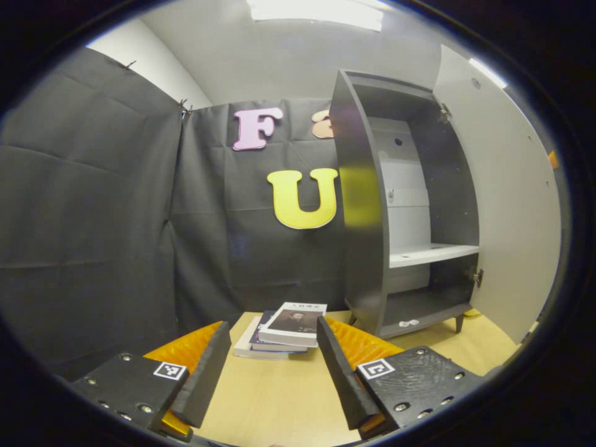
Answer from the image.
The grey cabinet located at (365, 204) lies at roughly 0.51 m from the camera.
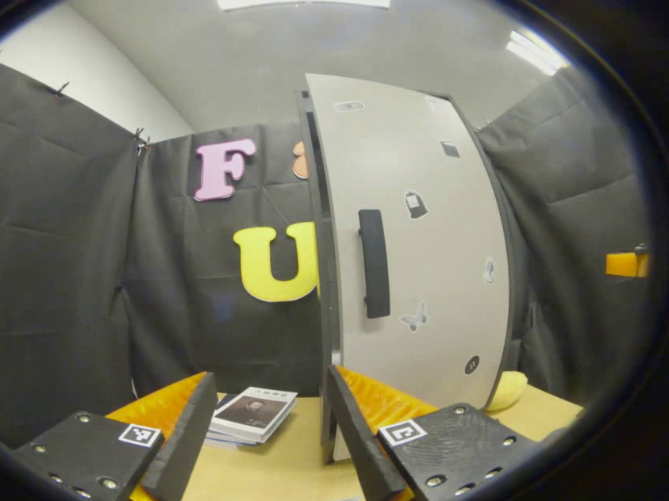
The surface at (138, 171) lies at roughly 0.95 m from the camera.
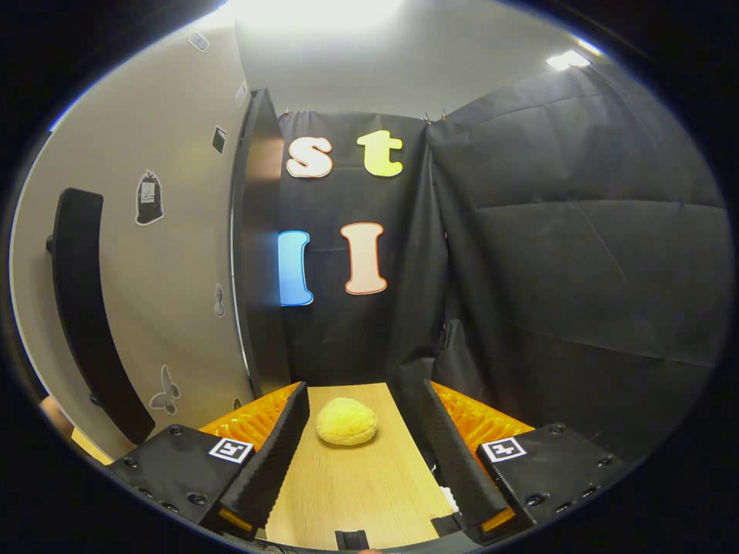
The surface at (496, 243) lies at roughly 0.66 m from the camera.
